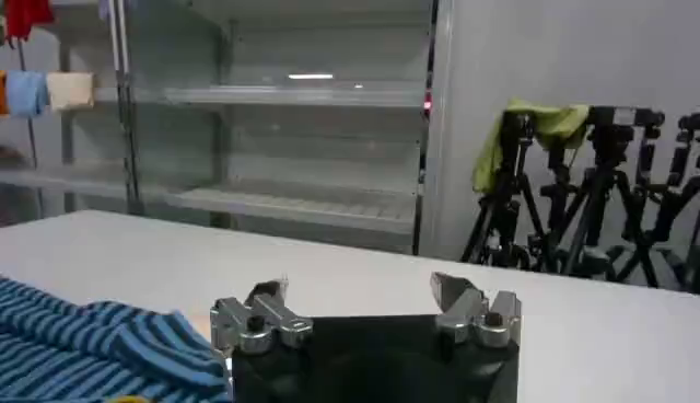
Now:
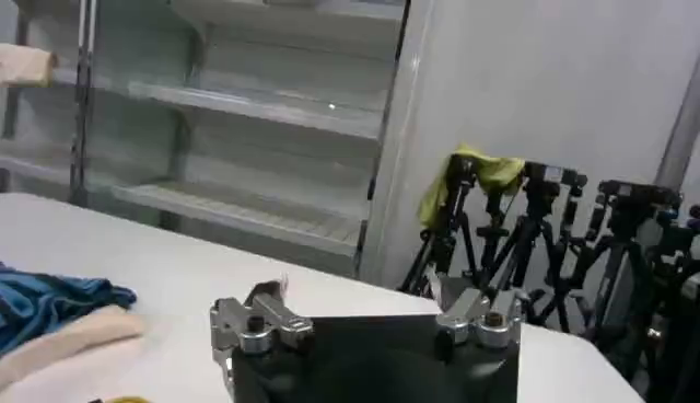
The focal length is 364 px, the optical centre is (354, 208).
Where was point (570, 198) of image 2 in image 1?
[645, 141]
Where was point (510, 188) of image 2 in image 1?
[573, 140]
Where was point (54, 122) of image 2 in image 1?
[104, 141]
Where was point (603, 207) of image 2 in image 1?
[686, 146]
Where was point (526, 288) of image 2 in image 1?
[603, 246]
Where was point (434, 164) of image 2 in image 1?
[485, 126]
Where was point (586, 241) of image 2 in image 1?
[669, 187]
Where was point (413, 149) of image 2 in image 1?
[457, 114]
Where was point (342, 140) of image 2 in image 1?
[381, 116]
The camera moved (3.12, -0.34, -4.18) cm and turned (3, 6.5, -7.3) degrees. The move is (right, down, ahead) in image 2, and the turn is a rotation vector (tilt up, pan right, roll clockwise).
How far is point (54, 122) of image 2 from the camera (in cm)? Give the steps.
Match in image 1: (104, 141)
Lens distortion: small
With the camera's turn undone = (104, 141) rotated by (-3, -6.5, 7.3) degrees = (52, 119)
Parallax in y = 119 − 122 = -3 px, too small to triangulate
Depth by eye ≈ 171.8 cm
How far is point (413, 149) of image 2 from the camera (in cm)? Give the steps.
Match in image 1: (457, 114)
Lens distortion: small
With the camera's turn undone = (457, 114) rotated by (-3, -6.5, 7.3) degrees = (422, 147)
Parallax in x = 422 − 413 = 9 px, too small to triangulate
Depth by eye ≈ 156.6 cm
